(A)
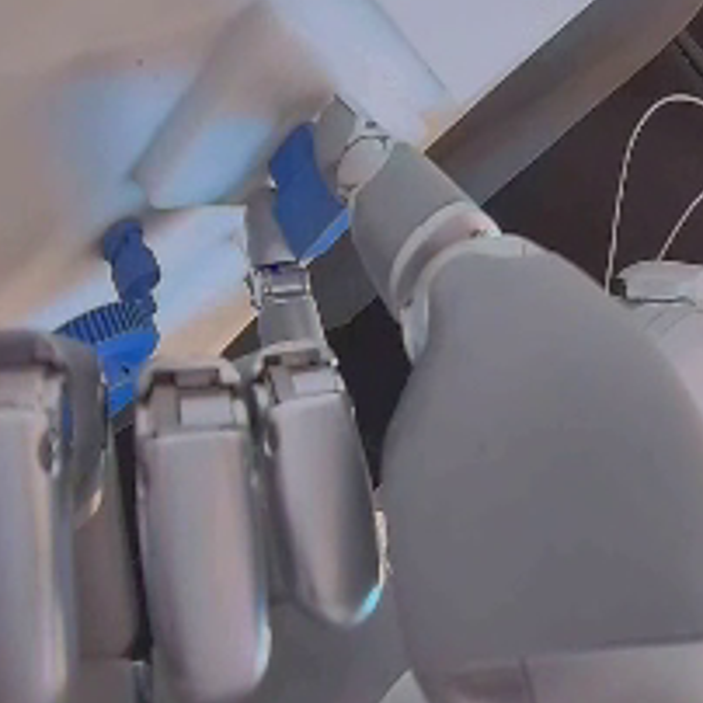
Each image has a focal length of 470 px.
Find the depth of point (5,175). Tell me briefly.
In camera coordinates, point (5,175) has a depth of 8 cm.
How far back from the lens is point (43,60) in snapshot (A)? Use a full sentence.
The camera is separated from point (43,60) in snapshot (A) by 6 cm.
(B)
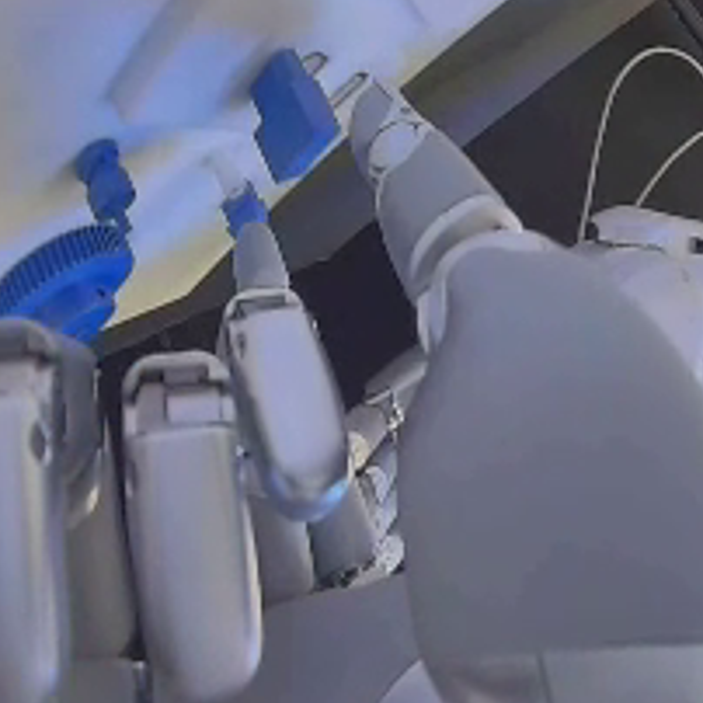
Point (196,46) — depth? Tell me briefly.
Point (196,46) sits 10 cm from the camera.
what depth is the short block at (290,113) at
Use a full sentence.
Along the camera's viewing axis, the short block at (290,113) is 12 cm out.
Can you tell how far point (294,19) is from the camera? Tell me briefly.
The camera is separated from point (294,19) by 12 cm.
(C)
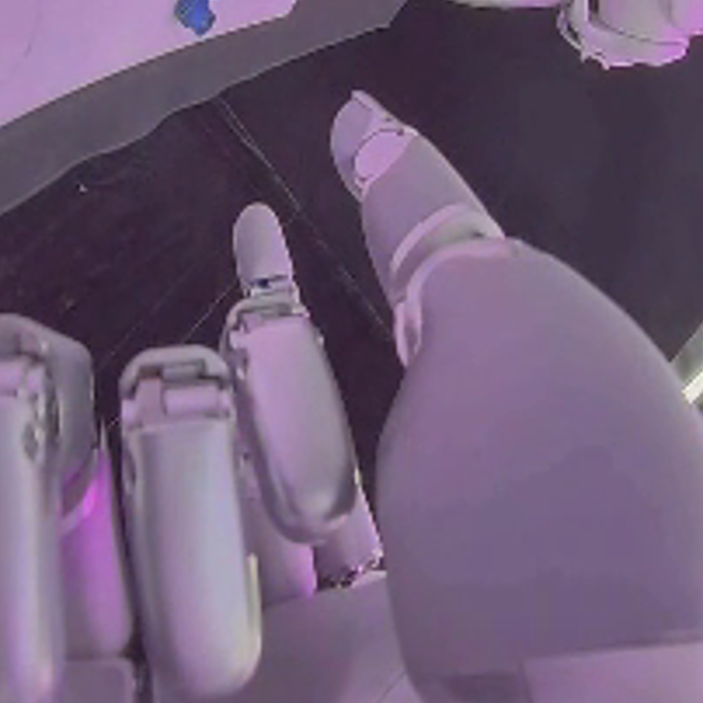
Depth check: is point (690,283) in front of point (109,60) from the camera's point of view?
No.
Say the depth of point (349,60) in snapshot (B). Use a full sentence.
Seen from the camera, point (349,60) in snapshot (B) lies at a depth of 16 cm.
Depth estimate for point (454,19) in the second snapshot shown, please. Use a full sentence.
The depth of point (454,19) in the second snapshot shown is 18 cm.
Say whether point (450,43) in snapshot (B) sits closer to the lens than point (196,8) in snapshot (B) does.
No.
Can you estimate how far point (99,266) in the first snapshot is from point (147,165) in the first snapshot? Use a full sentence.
As the crow flies, point (147,165) in the first snapshot to point (99,266) in the first snapshot is 4 cm.
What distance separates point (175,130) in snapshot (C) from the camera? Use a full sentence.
The z-distance from the camera to point (175,130) in snapshot (C) is 89 cm.
